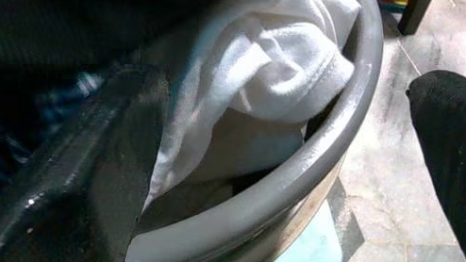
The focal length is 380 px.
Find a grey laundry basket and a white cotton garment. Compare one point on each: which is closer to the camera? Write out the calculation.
Grey laundry basket: pixel (214, 248), depth ≈ 12.3 cm
White cotton garment: pixel (266, 60), depth ≈ 14.5 cm
Comparison: 12.3 < 14.5
Closer: grey laundry basket
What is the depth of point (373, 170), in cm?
79.2
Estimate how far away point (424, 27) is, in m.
1.063
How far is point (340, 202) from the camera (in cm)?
74.6
